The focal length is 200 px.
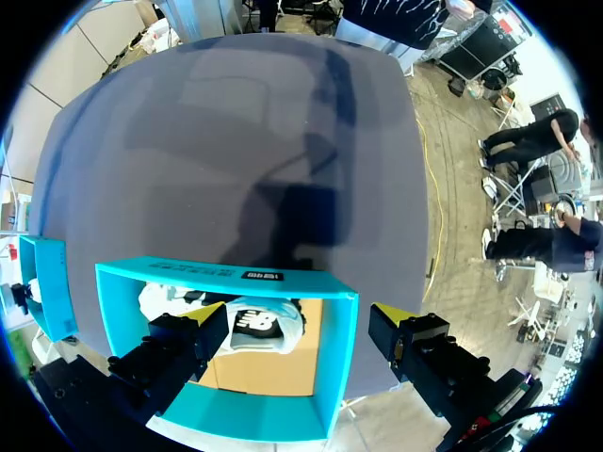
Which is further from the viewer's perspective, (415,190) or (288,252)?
(415,190)

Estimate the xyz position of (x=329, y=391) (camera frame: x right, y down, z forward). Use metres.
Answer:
(0.047, 0.260, 0.242)

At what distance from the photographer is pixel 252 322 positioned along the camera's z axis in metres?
0.285

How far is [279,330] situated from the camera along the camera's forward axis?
0.286 m

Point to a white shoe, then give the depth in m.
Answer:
[259,325], 0.285 m

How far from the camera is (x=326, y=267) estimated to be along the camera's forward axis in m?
0.350

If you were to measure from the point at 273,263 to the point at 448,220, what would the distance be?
153.5 cm

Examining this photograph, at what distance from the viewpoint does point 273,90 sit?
354 millimetres

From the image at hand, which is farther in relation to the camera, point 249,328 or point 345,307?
point 249,328

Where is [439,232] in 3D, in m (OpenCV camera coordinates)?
(1.060, 0.015, 1.249)

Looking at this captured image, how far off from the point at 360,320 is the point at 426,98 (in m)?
2.033

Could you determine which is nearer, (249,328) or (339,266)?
(249,328)

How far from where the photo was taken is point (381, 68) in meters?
0.390

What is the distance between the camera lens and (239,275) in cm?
25.7

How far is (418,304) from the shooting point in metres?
0.372

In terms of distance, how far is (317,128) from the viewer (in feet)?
1.182

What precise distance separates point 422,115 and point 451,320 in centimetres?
182.6

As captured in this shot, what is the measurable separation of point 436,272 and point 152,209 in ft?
5.443
